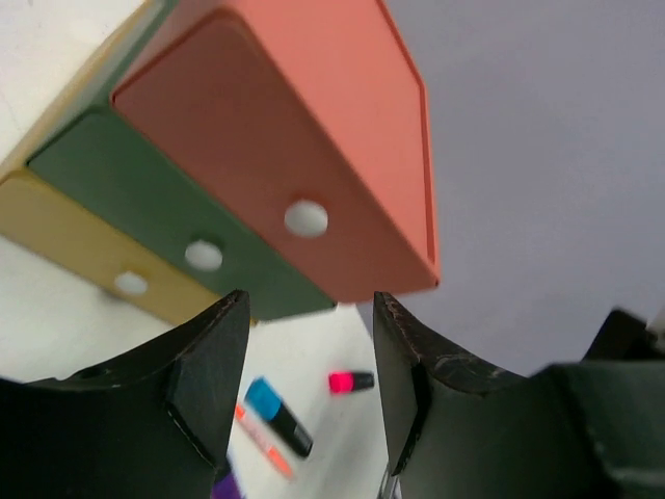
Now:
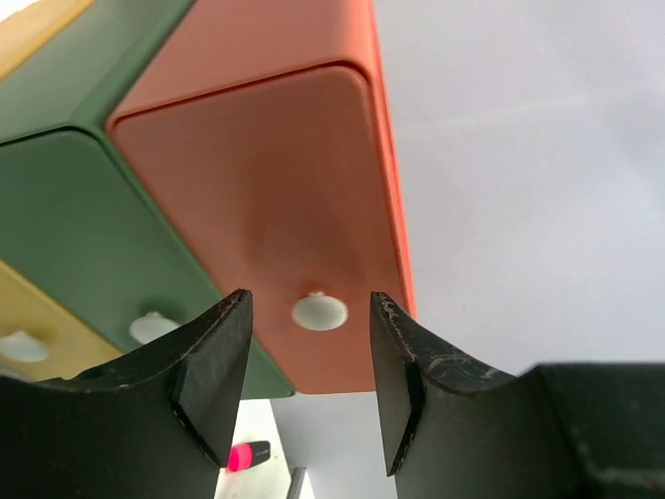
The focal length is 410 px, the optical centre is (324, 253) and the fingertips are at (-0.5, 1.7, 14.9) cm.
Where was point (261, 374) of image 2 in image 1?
[297, 288]
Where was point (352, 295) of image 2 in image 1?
[326, 198]
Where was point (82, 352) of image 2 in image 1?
[167, 282]
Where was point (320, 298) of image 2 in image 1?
[302, 206]
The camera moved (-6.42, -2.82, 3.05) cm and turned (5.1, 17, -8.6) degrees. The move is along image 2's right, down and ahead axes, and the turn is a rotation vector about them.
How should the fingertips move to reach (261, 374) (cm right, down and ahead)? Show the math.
Same point in image 1: (297, 288)
Lens distortion: small
With the camera's turn undone = (297, 288) rotated by (-5.1, -17, 8.6) degrees = (159, 315)
Shift in x = 159 - 261 = -102 px
Pixels from centre = 159 - 324 = -165 px
Depth = (focal length · move right - pixels from centre · move ahead) / shift = (410 · (-6.42) - (-165) · 3.05) / (-102) = (-2632.2 - (-503.25)) / (-102) = -2128.95 / (-102) = 20.9 cm
Right of the camera = (x - centre x) · depth / focal length = (261 - 324) · 20.9 / 410 = -3.2 cm
Down from the camera = (y - centre y) · depth / focal length = (374 - 253) · 20.9 / 410 = 6.2 cm
Offset = (right, down, depth) - fingertips = (-3.2, 6.2, 20.9) - (-0.5, 1.7, 14.9) = (-2.7, 4.5, 6.0) cm
Would the fingertips close on that exact spot? no
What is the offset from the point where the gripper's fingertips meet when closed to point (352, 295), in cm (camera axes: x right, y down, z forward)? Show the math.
Same point in image 1: (326, 198)
Lens distortion: small
With the camera's turn undone = (326, 198) rotated by (-5.1, -17, 8.6) degrees = (208, 225)
Shift in x = 208 - 352 = -144 px
Pixels from centre = 208 - 324 = -116 px
Depth = (focal length · move right - pixels from centre · move ahead) / shift = (410 · (-6.42) - (-116) · 3.05) / (-144) = (-2632.2 - (-353.8)) / (-144) = -2278.4 / (-144) = 15.8 cm
Right of the camera = (x - centre x) · depth / focal length = (352 - 324) · 15.8 / 410 = 1.1 cm
Down from the camera = (y - centre y) · depth / focal length = (295 - 253) · 15.8 / 410 = 1.6 cm
Offset = (right, down, depth) - fingertips = (1.1, 1.6, 15.8) - (-0.5, 1.7, 14.9) = (1.6, -0.1, 0.9) cm
Would the fingertips close on that exact spot? maybe
